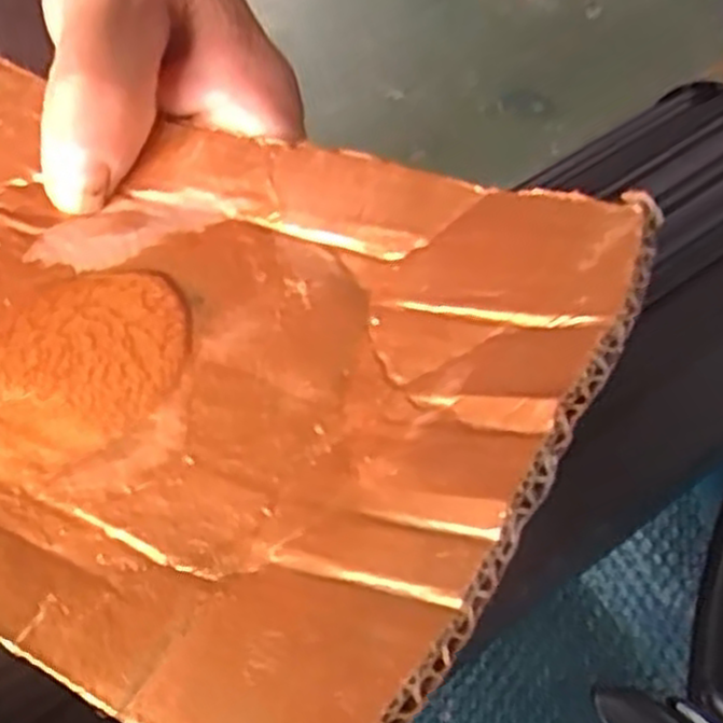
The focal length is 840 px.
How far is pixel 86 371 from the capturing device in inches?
5.98

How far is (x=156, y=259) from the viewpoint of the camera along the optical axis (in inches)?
6.68

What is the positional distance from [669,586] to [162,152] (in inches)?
23.11

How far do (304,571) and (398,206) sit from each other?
75 mm

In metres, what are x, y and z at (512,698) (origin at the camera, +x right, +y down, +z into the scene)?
(0.112, 0.256, 0.640)

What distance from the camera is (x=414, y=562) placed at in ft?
0.371

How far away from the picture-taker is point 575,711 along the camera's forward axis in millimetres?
625

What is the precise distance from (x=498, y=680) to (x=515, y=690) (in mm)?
14

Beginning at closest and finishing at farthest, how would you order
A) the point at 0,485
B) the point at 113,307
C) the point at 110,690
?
1. the point at 110,690
2. the point at 0,485
3. the point at 113,307

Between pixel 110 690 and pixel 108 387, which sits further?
pixel 108 387

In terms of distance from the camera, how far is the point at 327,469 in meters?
0.133

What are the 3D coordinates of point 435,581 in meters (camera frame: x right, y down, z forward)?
(0.009, 0.029, 0.109)

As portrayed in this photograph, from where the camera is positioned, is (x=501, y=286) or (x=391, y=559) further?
(x=501, y=286)

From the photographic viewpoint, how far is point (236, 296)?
160 mm

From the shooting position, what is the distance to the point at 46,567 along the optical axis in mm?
127

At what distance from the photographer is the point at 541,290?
5.58 inches

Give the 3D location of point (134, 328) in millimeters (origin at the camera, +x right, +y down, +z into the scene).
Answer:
(-43, -6, 157)

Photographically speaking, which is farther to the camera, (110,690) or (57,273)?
(57,273)

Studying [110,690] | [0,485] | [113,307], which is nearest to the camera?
[110,690]

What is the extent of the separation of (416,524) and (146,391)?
0.058 meters

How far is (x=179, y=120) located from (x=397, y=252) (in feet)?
0.211

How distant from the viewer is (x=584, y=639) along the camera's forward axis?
675 millimetres
